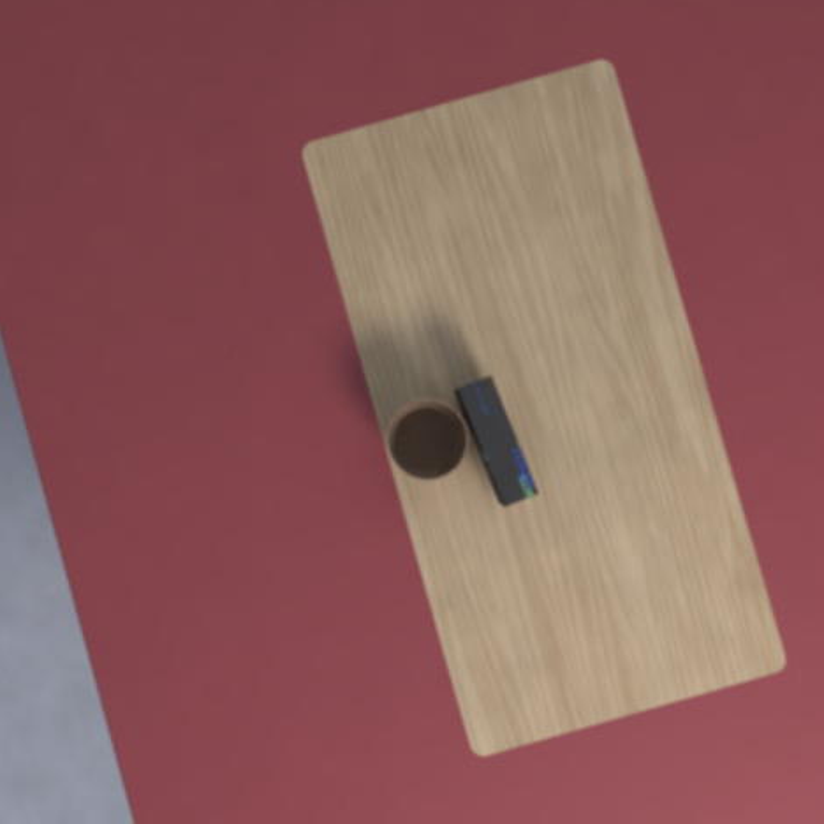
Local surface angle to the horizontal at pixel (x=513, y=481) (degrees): 0°
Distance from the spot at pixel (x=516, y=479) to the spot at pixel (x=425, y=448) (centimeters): 10.6 cm
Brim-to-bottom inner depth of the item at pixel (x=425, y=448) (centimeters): 6.7 cm
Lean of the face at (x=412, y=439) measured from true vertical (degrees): 90°
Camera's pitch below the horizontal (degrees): 89°
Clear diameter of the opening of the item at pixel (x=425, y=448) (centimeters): 6.9 cm
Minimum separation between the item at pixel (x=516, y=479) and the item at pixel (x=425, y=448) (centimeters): 0.6 cm
